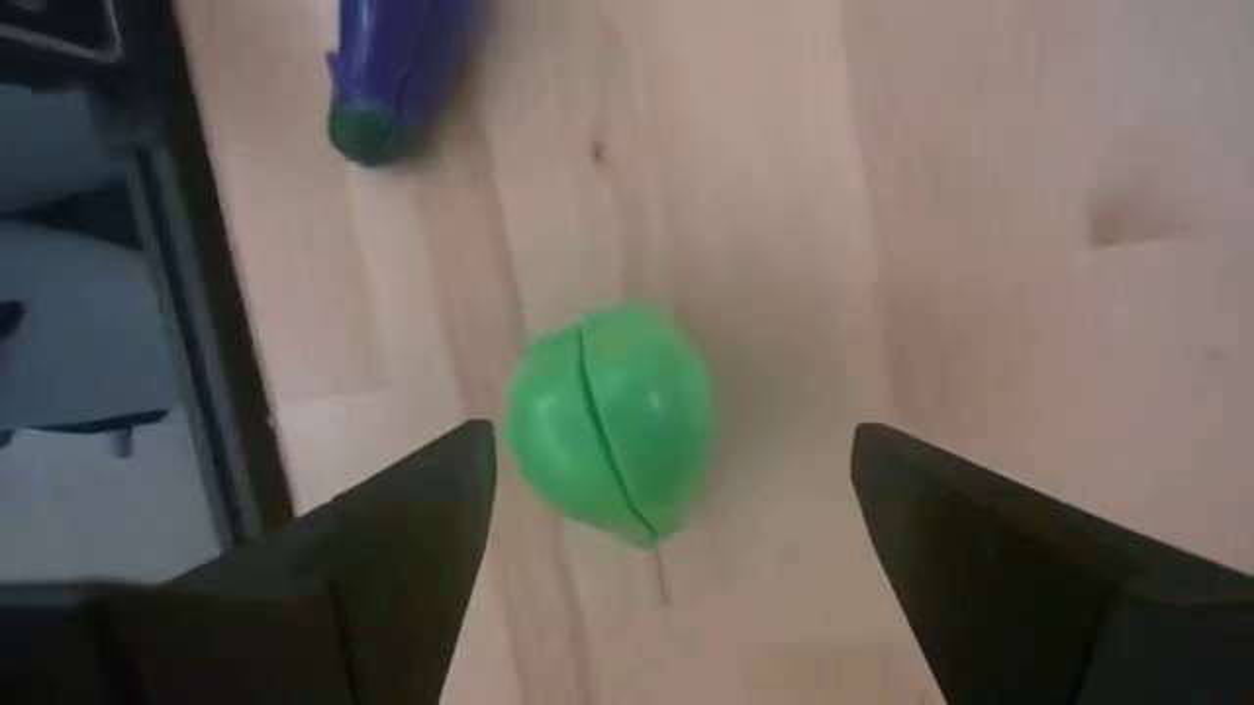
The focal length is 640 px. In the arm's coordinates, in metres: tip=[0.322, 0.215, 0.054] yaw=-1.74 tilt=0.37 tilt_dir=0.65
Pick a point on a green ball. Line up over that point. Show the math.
Green ball: pixel (612, 390)
Spot straight below the gripper: (713, 417)
Gap right in the image ≈ -0.020 m
Gap up in the image ≈ 0.008 m
Image right, in the arm's axes = (cos(yaw), sin(yaw)) = (cos(-1.74), sin(-1.74)) = (-0.168, -0.986)
Image up, in the arm's axes = (-sin(yaw), cos(yaw)) = (0.986, -0.168)
Move = gap right × image right + gap up × image up = -0.020 × (-0.168, -0.986) + 0.008 × (0.986, -0.168) = (0.011, 0.018) m
New position = tip + move = (0.322, 0.215) + (0.011, 0.018) = (0.333, 0.233) m
Distance to move = √(0.011² + 0.018²) = 0.021 m
Already lined up (within 0.02 m)? 0.021 ≥ 0.02, so no
